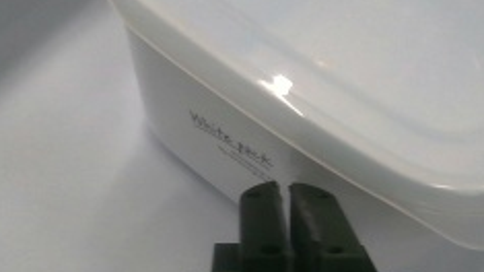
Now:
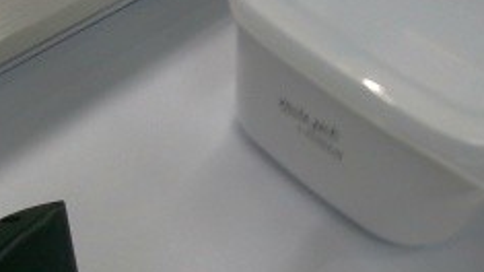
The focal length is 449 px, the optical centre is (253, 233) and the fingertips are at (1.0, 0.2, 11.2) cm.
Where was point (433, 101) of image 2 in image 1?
[386, 126]
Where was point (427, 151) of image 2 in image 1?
[381, 195]
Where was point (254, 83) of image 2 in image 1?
[156, 89]
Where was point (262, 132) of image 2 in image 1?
[179, 145]
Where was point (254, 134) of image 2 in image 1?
[170, 146]
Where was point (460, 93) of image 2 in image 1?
[420, 110]
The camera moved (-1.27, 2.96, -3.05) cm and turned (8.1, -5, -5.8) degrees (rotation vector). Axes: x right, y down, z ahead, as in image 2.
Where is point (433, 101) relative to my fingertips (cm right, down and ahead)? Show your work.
In image 1: (386, 126)
Lens distortion: small
With the camera's turn undone = (386, 126) rotated by (-8.1, 5, 5.8) degrees = (434, 205)
Shift in y = 205 - 101 = 104 px
Pixels from centre = 205 - 233 = -28 px
Depth = (focal length * move down - pixels from centre * move ahead) / shift = (449 * 2.96 - (-28) * (-3.05)) / 104 = (1329.04 - 85.4) / 104 = 1243.64 / 104 = 12.0 cm
Right of the camera = (x - centre x) * depth / focal length = (433 - 253) * 12.0 / 449 = 4.8 cm
Down from the camera = (y - centre y) * depth / focal length = (101 - 233) * 12.0 / 449 = -3.5 cm
From the fingertips = (right, down, depth) - fingertips = (4.8, -3.5, 12.0) - (1.0, 0.2, 11.2) = (3.8, -3.7, 0.8) cm
Between the fingers? no
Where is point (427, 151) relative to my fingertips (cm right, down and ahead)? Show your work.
In image 1: (381, 195)
Lens distortion: small
With the camera's turn undone = (381, 195) rotated by (-8.1, 5, 5.8) degrees = (425, 274)
Shift in y = 274 - 151 = 123 px
Pixels from centre = 274 - 233 = 41 px
Depth = (focal length * move down - pixels from centre * move ahead) / shift = (449 * 2.96 - 41 * (-3.05)) / 123 = (1329.04 - (-125.05)) / 123 = 1454.09 / 123 = 11.8 cm
Right of the camera = (x - centre x) * depth / focal length = (427 - 253) * 11.8 / 449 = 4.6 cm
Down from the camera = (y - centre y) * depth / focal length = (151 - 233) * 11.8 / 449 = -2.2 cm
From the fingertips = (right, down, depth) - fingertips = (4.6, -2.2, 11.8) - (1.0, 0.2, 11.2) = (3.6, -2.4, 0.6) cm
Between the fingers? no
